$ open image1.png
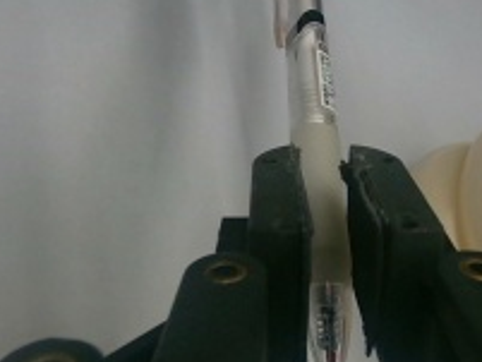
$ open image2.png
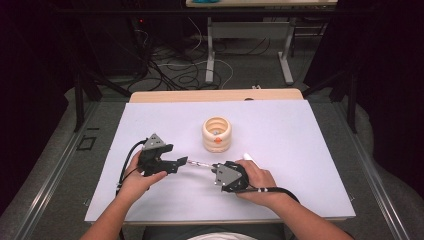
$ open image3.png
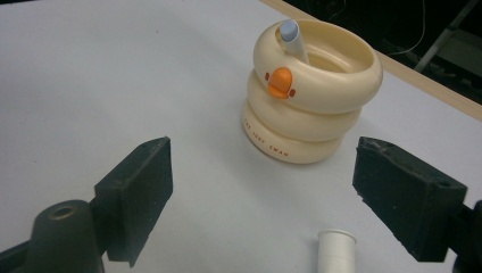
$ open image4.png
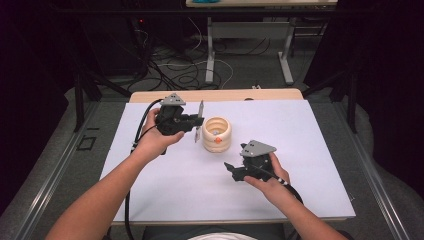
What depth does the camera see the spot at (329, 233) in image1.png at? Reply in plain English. I'd say 91 millimeters.
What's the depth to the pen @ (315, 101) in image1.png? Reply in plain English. I'd estimate 106 millimeters.
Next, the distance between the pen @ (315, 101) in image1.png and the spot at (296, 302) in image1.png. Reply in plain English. roughly 45 millimeters
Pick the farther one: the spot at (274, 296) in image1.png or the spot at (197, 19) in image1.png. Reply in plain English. The spot at (197, 19) in image1.png lies farther out.
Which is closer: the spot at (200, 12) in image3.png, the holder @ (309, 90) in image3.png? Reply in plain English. The holder @ (309, 90) in image3.png is closest.
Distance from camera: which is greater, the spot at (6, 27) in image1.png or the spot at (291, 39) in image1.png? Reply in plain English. The spot at (6, 27) in image1.png, I'd say.
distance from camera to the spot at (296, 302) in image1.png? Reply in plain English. 78 millimeters or so.
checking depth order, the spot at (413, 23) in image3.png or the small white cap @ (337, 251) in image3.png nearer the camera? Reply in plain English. Should be the small white cap @ (337, 251) in image3.png.
